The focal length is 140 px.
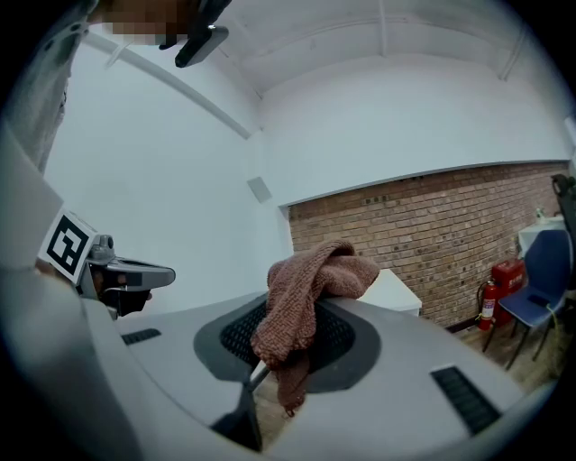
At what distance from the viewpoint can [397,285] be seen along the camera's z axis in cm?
59.4

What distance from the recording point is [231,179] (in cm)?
98.7

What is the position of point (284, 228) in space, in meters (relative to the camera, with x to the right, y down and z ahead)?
(-0.034, -0.017, 1.269)

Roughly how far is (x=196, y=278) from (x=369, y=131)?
5.345ft

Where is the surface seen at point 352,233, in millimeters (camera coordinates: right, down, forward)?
(546, 24, 1086)

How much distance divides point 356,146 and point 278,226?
95.8cm

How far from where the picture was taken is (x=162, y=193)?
0.525 metres

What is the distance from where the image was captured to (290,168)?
1.208m

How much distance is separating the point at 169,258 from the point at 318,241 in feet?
3.555

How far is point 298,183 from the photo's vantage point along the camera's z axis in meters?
1.168

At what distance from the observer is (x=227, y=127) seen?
999mm

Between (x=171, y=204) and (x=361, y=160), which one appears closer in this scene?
(x=171, y=204)

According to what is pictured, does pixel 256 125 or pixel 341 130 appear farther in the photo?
pixel 256 125

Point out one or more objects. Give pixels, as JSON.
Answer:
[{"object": "fire extinguisher", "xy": [491, 297]}, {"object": "blue chair", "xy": [539, 290]}, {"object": "cloth", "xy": [309, 290]}]

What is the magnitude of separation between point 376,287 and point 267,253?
2.846 feet

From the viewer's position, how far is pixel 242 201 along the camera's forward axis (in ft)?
3.518

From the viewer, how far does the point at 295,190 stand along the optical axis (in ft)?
3.869

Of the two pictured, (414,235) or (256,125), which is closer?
(414,235)
